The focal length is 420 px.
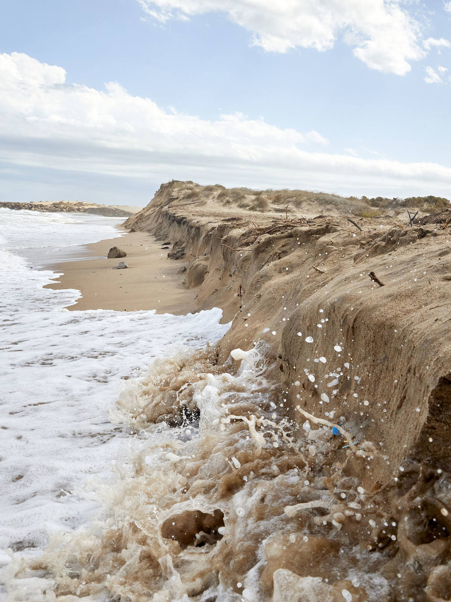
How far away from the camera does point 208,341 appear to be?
5.28 m

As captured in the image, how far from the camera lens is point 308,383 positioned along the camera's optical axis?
2.86 meters

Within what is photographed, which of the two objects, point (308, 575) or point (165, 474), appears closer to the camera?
point (308, 575)

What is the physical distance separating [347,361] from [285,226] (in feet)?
12.7

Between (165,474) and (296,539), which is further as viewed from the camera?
(165,474)

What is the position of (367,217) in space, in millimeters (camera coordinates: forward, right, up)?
(9727, 3256, 1902)

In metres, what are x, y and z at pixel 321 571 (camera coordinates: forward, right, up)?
(1.65, 0.37, -1.05)

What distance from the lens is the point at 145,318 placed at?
22.6 feet

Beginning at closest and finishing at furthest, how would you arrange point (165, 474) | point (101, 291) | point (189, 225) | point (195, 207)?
1. point (165, 474)
2. point (101, 291)
3. point (189, 225)
4. point (195, 207)

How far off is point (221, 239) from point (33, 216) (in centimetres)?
3572

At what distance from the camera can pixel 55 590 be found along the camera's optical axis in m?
2.00

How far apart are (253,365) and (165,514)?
1.66 meters

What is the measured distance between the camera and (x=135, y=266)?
11672 mm

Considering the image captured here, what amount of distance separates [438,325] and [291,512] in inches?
42.6

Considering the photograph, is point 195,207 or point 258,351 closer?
point 258,351

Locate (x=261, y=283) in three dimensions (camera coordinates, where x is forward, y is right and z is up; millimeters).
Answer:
(5082, 433, 207)

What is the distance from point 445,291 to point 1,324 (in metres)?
6.34

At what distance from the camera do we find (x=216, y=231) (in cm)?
924

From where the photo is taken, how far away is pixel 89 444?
335 centimetres

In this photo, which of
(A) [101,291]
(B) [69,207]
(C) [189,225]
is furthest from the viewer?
(B) [69,207]

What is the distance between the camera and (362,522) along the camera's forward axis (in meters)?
1.76

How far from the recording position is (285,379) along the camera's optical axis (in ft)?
10.8

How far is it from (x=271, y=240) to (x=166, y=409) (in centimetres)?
294
